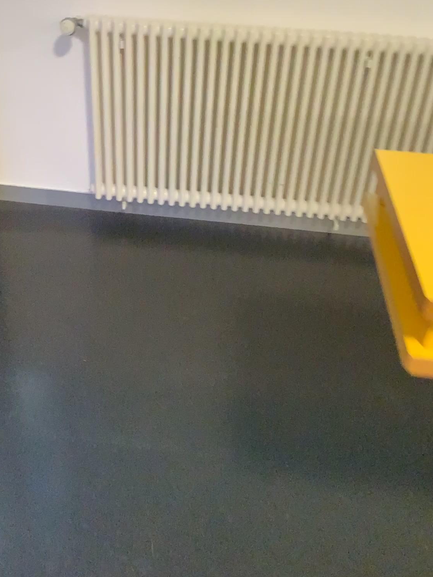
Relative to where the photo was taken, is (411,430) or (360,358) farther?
(360,358)

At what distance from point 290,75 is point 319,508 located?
1540mm

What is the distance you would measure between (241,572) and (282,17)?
1.82m

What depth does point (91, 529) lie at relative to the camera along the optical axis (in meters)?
1.48

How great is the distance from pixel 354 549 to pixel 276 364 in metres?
0.64

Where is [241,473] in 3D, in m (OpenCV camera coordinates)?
(0.06, 0.48, 1.64)

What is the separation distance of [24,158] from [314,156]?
4.16 feet

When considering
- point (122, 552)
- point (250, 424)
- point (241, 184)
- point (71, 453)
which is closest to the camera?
point (122, 552)

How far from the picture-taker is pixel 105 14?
226 cm

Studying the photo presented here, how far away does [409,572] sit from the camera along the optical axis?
1457 millimetres

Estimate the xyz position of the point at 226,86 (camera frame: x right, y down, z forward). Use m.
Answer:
(0.04, -0.79, 2.35)

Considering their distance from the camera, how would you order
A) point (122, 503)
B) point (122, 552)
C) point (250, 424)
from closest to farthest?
point (122, 552) < point (122, 503) < point (250, 424)

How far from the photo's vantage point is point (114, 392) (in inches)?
72.5

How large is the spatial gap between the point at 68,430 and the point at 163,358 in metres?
0.40

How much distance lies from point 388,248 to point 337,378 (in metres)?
1.05

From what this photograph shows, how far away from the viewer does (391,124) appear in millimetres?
2349

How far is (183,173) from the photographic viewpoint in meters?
2.56

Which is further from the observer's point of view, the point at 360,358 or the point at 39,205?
the point at 39,205

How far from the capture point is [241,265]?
2478mm

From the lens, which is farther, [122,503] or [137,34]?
[137,34]

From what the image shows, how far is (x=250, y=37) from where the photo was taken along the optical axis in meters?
2.22

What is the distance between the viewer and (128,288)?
229 cm

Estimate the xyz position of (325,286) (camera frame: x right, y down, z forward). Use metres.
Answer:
(0.42, -0.01, 2.39)
